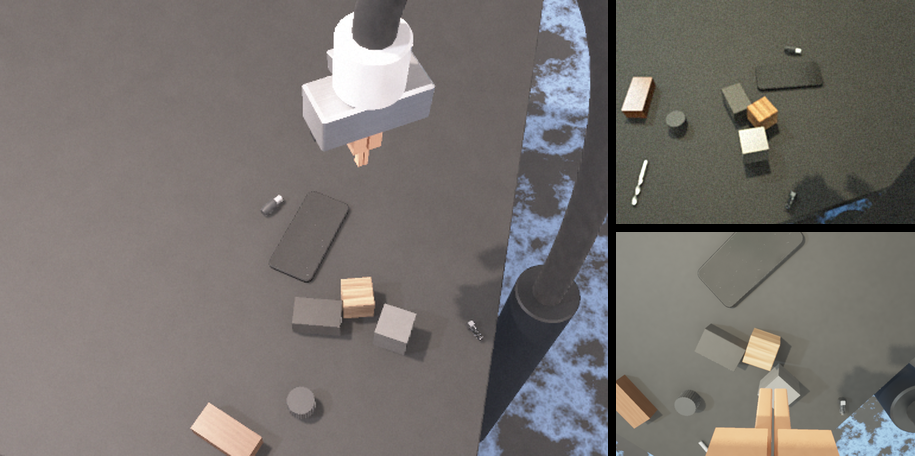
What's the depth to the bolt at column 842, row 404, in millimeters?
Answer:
About 379 millimetres.
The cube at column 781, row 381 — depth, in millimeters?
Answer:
About 338 millimetres.
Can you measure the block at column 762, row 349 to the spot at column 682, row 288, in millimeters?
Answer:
About 152 millimetres.
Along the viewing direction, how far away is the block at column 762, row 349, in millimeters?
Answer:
About 326 millimetres.
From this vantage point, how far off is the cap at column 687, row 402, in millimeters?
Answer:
About 386 millimetres.
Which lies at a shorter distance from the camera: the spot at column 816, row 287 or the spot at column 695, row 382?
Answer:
The spot at column 816, row 287.
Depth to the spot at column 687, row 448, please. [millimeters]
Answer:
About 449 millimetres.
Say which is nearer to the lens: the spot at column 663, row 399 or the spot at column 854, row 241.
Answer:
The spot at column 854, row 241.
